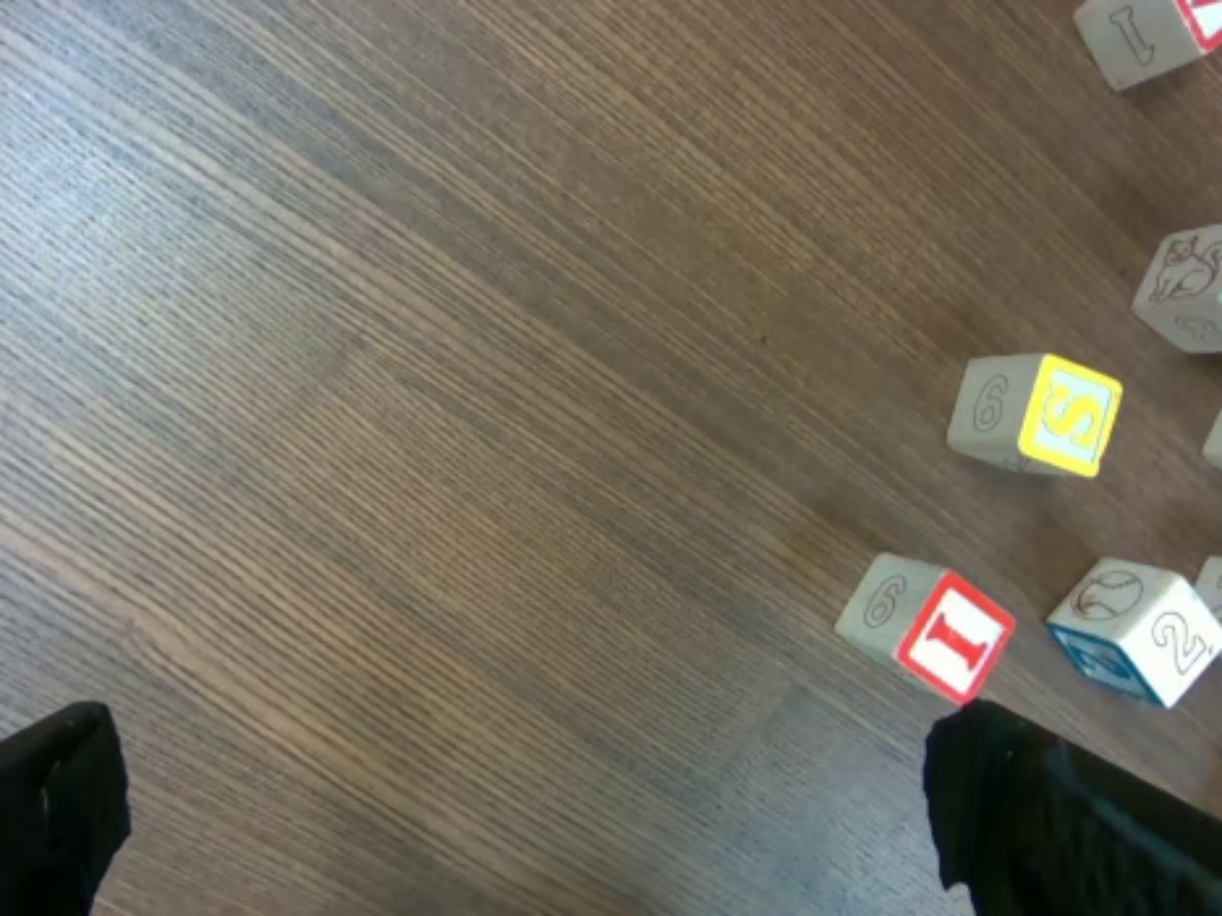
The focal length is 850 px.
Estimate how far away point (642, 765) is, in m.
0.250
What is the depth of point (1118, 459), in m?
0.284
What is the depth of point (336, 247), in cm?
22.6
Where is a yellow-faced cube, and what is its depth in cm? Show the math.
Location: (1037, 409)
Edges: (1016, 468), (1053, 357)
Apparent size = √((1053 - 1016)² + (468 - 357)²) = 117 px
Real size ≈ 3.3 cm
Distance from the camera = focal length × real size / apparent size = 850 × 3.3 / 117 = 24.0 cm
